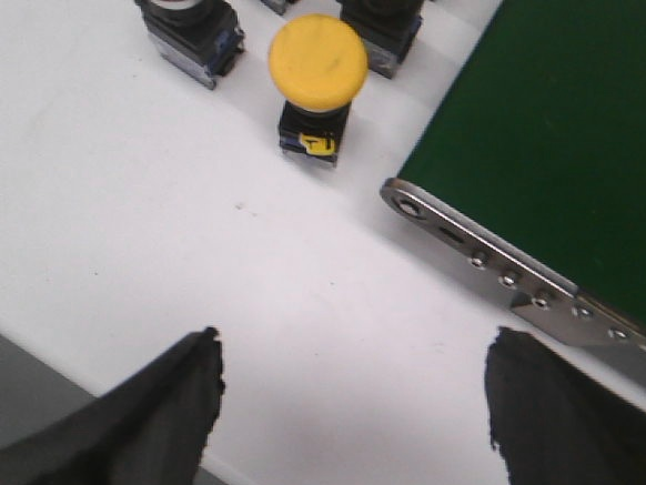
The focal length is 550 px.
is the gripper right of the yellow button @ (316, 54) Yes.
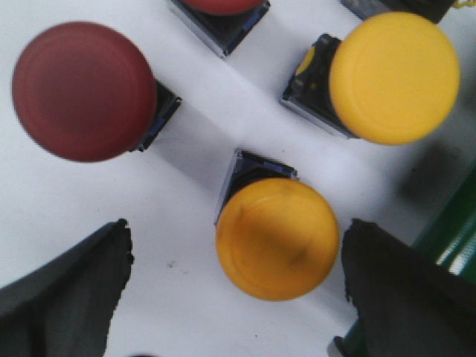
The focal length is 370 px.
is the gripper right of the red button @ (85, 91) Yes.
